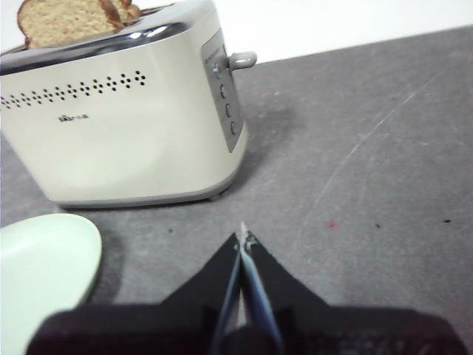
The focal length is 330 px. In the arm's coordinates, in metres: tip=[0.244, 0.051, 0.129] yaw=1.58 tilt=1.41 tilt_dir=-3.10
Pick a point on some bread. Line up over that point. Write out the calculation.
Bread: at (49, 22)
Where the gripper would land: below the image
Error right in the image: about -0.190 m
Error up in the image: about 0.286 m
Image right, in the arm's axes = (cos(yaw), sin(yaw)) = (cos(1.58), sin(1.58)) = (-0.009, 1.000)
Image up, in the arm's axes = (-sin(yaw), cos(yaw)) = (-1.000, -0.009)
Move = error right * image right + error up * image up = -0.190 * (-0.009, 1.000) + 0.286 * (-1.000, -0.009) = (-0.284, -0.193) m
New position = tip + move = (0.244, 0.051) + (-0.284, -0.193) = (-0.040, -0.142) m
Length of the move = sqrt((-0.284)^2 + (-0.193)^2) = 0.343 m
Lined up before moving (within 0.02 m)? 0.343 >= 0.02, so no
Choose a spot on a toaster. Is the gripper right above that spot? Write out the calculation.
Toaster: at (123, 117)
Where the gripper would land: below the image
Error right in the image: about -0.110 m
Error up in the image: about 0.190 m
Image right, in the arm's axes = (cos(yaw), sin(yaw)) = (cos(1.58), sin(1.58)) = (-0.009, 1.000)
Image up, in the arm's axes = (-sin(yaw), cos(yaw)) = (-1.000, -0.009)
Move = error right * image right + error up * image up = -0.110 * (-0.009, 1.000) + 0.190 * (-1.000, -0.009) = (-0.189, -0.112) m
New position = tip + move = (0.244, 0.051) + (-0.189, -0.112) = (0.055, -0.061) m
Length of the move = sqrt((-0.189)^2 + (-0.112)^2) = 0.220 m
Lined up (within 0.02 m)? 0.220 >= 0.02, so no
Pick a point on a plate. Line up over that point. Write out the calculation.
Plate: at (52, 251)
Where the gripper would land: below the image
Error right in the image: about -0.219 m
Error up in the image: about 0.154 m
Image right, in the arm's axes = (cos(yaw), sin(yaw)) = (cos(1.58), sin(1.58)) = (-0.009, 1.000)
Image up, in the arm's axes = (-sin(yaw), cos(yaw)) = (-1.000, -0.009)
Move = error right * image right + error up * image up = -0.219 * (-0.009, 1.000) + 0.154 * (-1.000, -0.009) = (-0.152, -0.220) m
New position = tip + move = (0.244, 0.051) + (-0.152, -0.220) = (0.092, -0.169) m
Length of the move = sqrt((-0.152)^2 + (-0.220)^2) = 0.267 m
Lined up before moving (within 0.02 m)? 0.267 >= 0.02, so no
